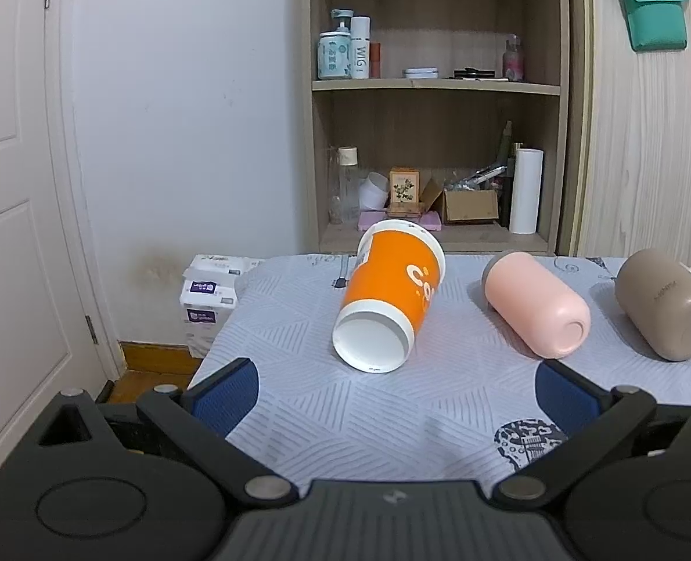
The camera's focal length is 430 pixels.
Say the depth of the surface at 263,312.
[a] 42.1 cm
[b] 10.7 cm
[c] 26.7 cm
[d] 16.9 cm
[a]
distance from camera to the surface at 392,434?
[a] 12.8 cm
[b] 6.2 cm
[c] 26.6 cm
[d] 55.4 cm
[c]
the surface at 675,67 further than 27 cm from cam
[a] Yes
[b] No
[a]
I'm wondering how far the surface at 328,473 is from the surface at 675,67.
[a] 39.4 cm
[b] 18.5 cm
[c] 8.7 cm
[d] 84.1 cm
[d]
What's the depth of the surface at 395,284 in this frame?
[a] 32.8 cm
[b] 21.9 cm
[a]
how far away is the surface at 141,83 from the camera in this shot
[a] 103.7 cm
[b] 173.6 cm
[a]
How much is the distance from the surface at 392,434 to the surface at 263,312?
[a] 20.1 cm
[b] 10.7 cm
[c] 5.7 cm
[a]
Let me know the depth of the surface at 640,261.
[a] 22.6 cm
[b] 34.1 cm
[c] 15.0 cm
[b]
